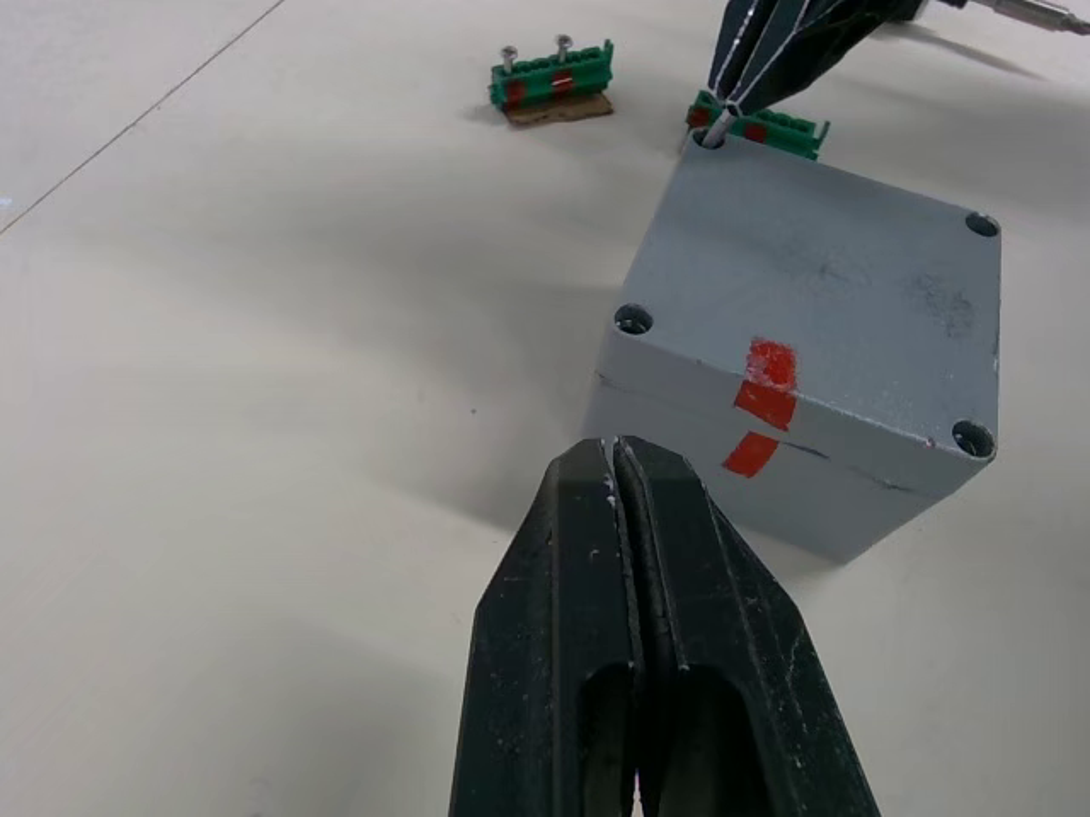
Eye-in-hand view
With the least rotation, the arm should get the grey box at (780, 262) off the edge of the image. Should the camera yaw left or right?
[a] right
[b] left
[b]
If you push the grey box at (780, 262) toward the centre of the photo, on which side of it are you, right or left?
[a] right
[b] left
[a]
